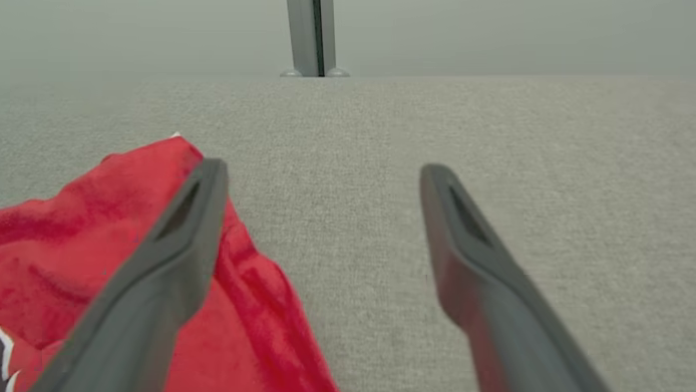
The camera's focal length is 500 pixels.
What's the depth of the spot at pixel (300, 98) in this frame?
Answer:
378 mm.
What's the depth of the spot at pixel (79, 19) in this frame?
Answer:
682 mm.
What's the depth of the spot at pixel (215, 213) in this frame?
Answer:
93 mm.
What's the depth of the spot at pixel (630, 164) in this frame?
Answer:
294 mm.
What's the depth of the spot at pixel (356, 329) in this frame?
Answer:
207 mm.
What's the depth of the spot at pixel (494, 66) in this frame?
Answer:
680 mm.
